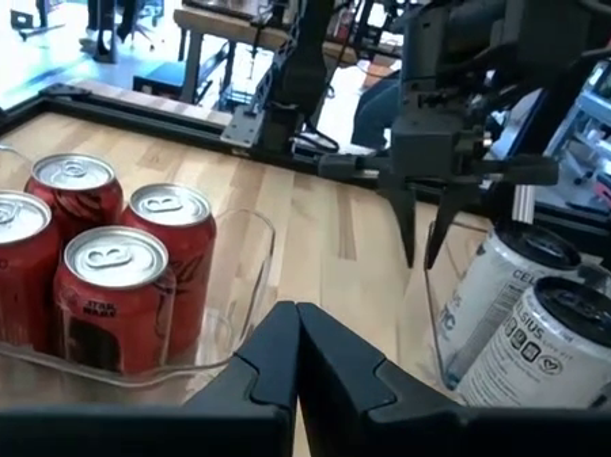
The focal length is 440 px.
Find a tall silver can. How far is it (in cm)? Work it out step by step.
Pixel: (524, 252)
Endpoints: (437, 341), (553, 235)
Span in the image = √((553 - 437)² + (341 - 235)²) = 157 px
True span ≈ 10.7 cm
Distance from the camera = focal length · true span / span in the image = 440 · 10.7 / 157 = 30.0 cm
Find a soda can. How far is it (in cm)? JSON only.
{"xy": [566, 343], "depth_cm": 21.3}
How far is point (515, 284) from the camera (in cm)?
27.3
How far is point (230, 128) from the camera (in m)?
0.73
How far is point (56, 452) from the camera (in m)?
0.04
